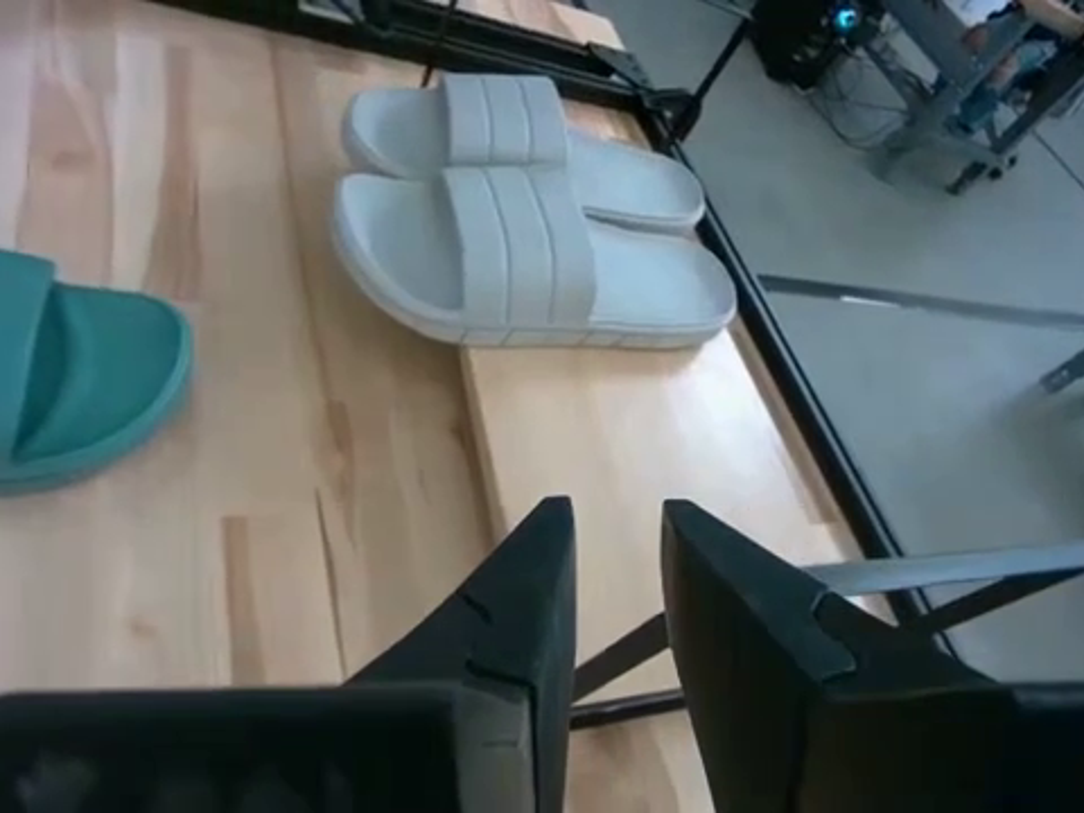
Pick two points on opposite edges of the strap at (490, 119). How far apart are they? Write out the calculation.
Actual span ≈ 7.1 cm
Endpoints: (448, 119), (563, 119)
Span in pixels = 563 − 448 = 115 px
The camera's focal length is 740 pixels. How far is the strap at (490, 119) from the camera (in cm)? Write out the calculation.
Distance = focal length × actual span / span in pixels = 740 × 7.1 / 115 = 45.7 cm
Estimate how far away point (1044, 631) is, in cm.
192.4
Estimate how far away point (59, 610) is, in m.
0.29
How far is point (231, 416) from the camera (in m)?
0.37
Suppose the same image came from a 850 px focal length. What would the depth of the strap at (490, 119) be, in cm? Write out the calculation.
Distance = focal length × actual span / span in pixels = 850 × 7.1 / 115 = 52.5 cm
